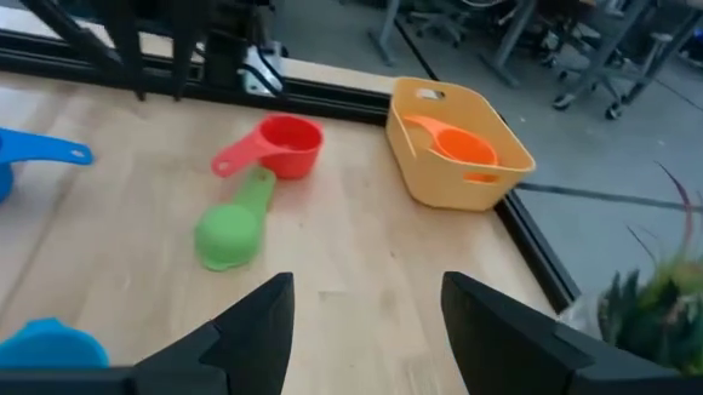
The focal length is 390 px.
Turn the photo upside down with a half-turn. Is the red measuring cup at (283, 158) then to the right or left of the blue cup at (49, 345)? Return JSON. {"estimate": "left"}
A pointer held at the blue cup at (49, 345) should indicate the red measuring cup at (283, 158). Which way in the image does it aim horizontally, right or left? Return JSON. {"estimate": "right"}
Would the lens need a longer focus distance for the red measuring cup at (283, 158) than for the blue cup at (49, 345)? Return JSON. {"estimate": "yes"}
